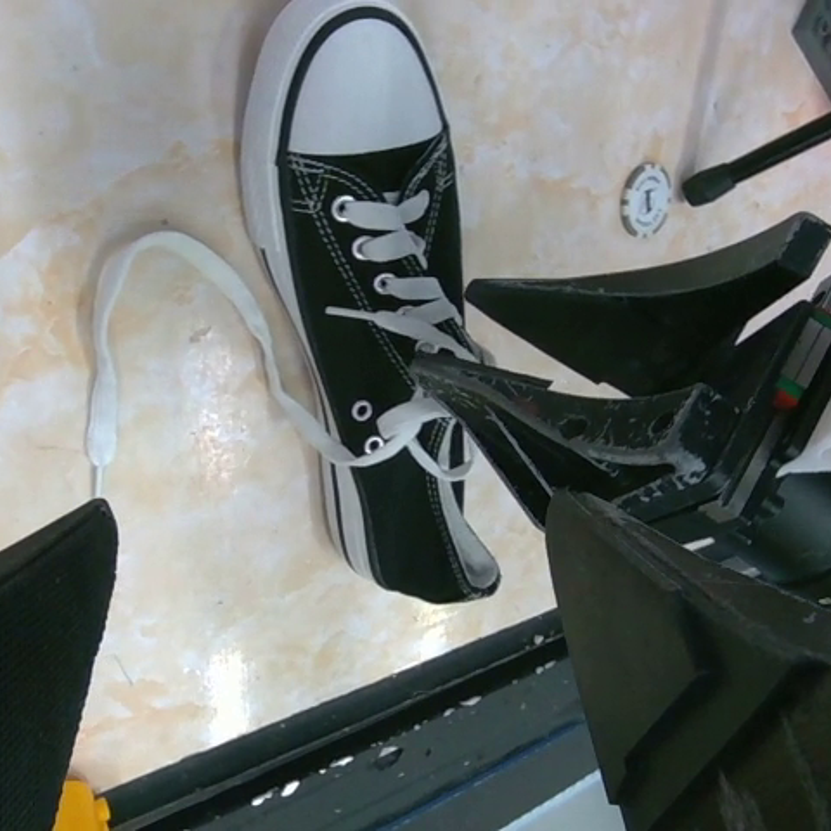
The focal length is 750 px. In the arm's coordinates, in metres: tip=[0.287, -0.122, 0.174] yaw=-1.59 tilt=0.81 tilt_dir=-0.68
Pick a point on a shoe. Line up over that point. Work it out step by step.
Shoe: at (347, 137)
Spot straight below the gripper: (109, 372)
Error right in the picture ≈ 0.076 m
Error up in the picture ≈ 0.082 m
Picture right, in the arm's axes = (cos(yaw), sin(yaw)) = (cos(-1.59), sin(-1.59)) = (-0.019, -1.000)
Picture up, in the arm's axes = (-sin(yaw), cos(yaw)) = (1.000, -0.019)
Move = error right · picture right + error up · picture up = 0.076 · (-0.019, -1.000) + 0.082 · (1.000, -0.019) = (0.081, -0.078) m
New position = tip + move = (0.287, -0.122) + (0.081, -0.078) = (0.368, -0.200) m
Length of the move = √(0.081² + (-0.078)²) = 0.112 m
Already lined up (within 0.02 m)? 0.112 ≥ 0.02, so no
